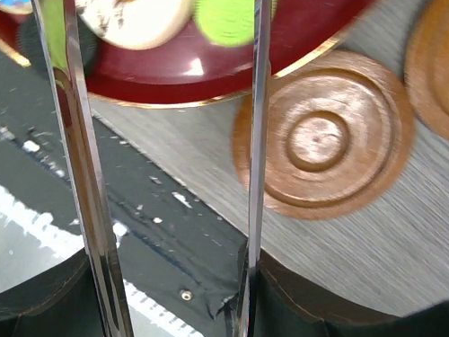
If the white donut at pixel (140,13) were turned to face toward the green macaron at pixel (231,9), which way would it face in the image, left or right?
Right
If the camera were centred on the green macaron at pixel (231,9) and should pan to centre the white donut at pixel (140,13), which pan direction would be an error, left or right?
Right
